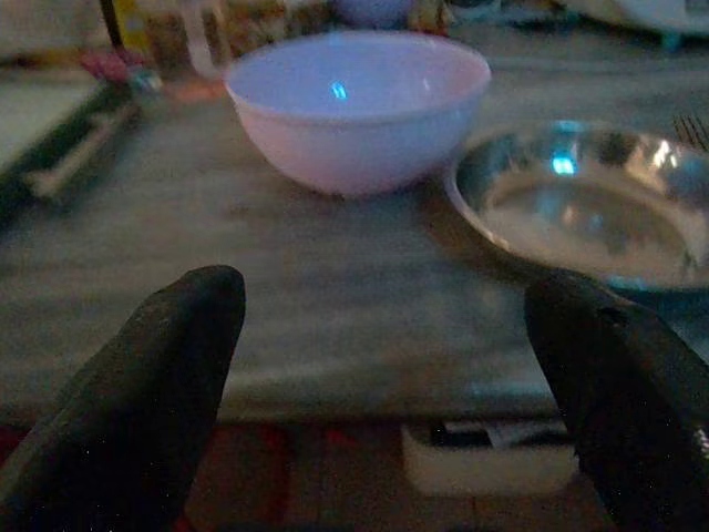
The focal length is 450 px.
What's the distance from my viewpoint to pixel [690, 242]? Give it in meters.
0.206

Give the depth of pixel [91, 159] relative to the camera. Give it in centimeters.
27.8

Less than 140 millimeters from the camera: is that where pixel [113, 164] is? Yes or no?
no

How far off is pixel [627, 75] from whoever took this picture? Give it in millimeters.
393

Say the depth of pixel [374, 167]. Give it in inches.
8.2

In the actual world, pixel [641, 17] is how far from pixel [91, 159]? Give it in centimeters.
49.0

